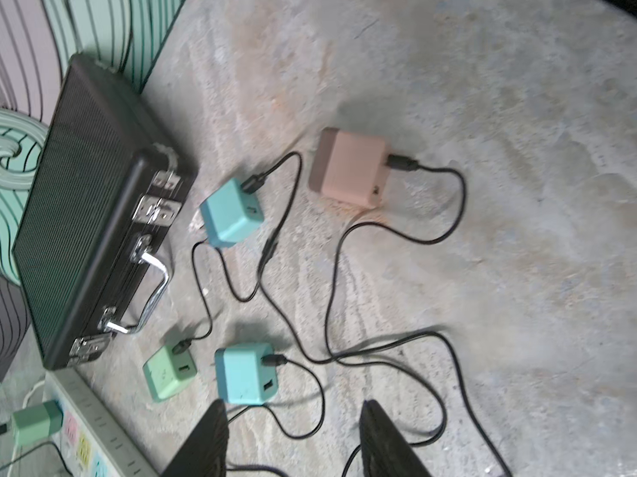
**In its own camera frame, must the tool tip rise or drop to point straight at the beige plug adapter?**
Up.

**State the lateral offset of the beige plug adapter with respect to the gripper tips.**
36 mm right.

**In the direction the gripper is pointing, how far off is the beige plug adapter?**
121 mm.

